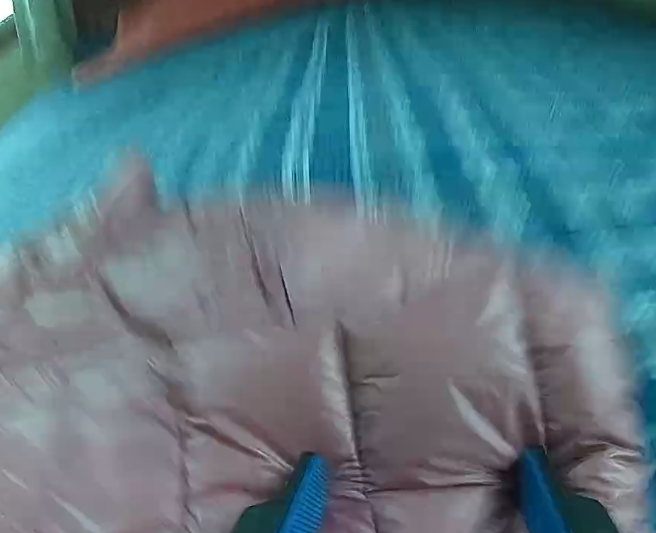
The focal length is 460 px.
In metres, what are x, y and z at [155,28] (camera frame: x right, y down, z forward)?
(-0.480, -0.634, 1.043)

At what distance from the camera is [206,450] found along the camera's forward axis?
0.407 ft

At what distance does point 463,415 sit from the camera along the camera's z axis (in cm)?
10.9

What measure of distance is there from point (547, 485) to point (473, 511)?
0.022 metres

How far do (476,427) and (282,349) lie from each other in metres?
0.061

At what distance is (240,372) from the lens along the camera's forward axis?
0.135 metres

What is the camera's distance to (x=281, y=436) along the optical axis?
120 millimetres

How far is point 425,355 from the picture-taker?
0.122 m

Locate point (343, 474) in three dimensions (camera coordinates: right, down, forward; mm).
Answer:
(3, 52, 108)

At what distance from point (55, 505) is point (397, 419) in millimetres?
114

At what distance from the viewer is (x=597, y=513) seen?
68 millimetres

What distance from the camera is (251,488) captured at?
11.3cm

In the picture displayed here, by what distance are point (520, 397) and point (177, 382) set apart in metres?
0.104

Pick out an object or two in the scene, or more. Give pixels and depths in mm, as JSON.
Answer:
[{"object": "jacket", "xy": [118, 416], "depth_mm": 136}]

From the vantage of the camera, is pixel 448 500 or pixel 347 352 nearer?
pixel 448 500

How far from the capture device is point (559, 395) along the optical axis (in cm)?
10.5
